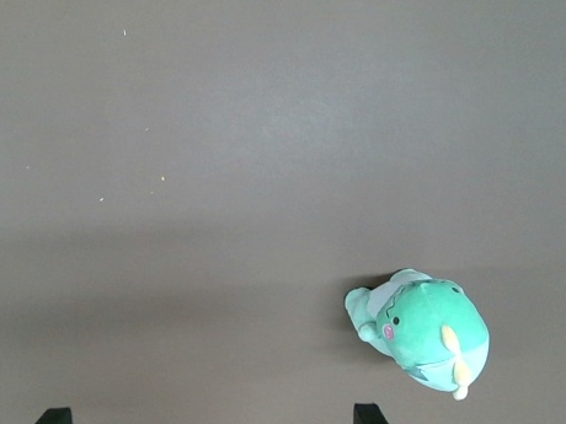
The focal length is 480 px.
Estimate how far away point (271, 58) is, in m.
0.579
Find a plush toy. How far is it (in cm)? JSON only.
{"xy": [418, 318], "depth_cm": 46.1}
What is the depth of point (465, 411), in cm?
66.5
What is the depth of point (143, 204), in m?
0.603
